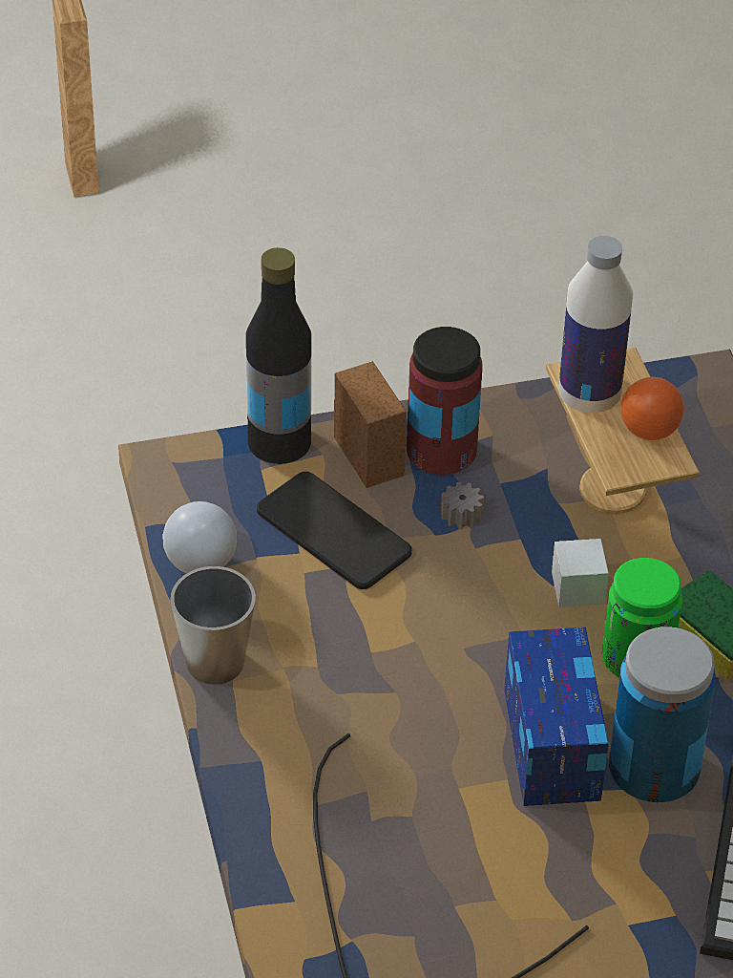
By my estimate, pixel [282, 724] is 2.41m from the camera.
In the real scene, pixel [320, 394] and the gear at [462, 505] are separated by 1.43m, point to point.
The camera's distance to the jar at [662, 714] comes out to 2.26m.
